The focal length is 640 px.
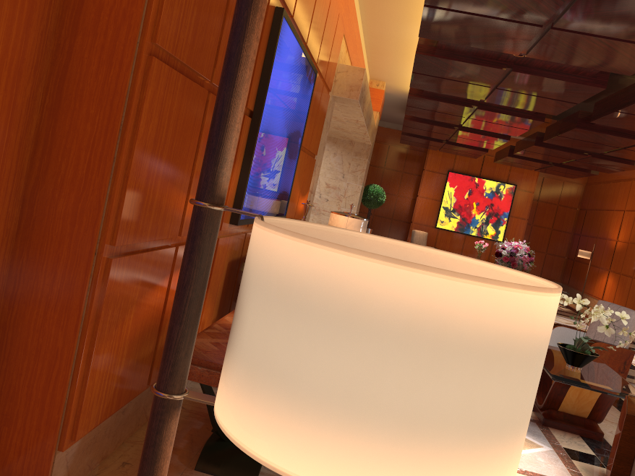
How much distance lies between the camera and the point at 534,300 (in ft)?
1.72

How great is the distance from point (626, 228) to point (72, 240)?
16435mm

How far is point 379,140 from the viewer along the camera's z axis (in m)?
21.3

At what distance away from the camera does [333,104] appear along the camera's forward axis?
347 inches

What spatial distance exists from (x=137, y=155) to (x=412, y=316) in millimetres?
2183

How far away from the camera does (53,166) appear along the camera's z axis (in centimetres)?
241

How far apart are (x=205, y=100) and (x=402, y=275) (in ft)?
9.27

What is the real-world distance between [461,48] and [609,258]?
1187 centimetres

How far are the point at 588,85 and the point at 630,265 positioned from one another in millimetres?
9698

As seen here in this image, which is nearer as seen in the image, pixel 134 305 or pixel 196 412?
pixel 134 305

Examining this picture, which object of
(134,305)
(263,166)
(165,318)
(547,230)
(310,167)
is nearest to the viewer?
(134,305)

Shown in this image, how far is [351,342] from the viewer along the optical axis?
0.50 meters

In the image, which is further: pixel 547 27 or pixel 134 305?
pixel 547 27

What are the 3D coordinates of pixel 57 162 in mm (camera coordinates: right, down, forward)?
(-991, -289, 2407)

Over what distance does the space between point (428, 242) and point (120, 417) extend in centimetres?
1656

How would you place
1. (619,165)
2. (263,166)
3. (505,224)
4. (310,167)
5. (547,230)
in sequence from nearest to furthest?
(263,166), (310,167), (619,165), (505,224), (547,230)

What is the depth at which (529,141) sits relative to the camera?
1359 cm

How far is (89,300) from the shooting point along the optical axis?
2.45 metres

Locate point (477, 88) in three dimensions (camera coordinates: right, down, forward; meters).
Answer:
(2.16, -2.03, 8.70)

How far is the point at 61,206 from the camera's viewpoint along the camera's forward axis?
2414 millimetres

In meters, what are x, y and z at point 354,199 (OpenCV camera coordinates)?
(0.83, -0.87, 14.60)

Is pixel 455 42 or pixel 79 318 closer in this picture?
pixel 79 318

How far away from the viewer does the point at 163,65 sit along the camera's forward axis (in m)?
2.53
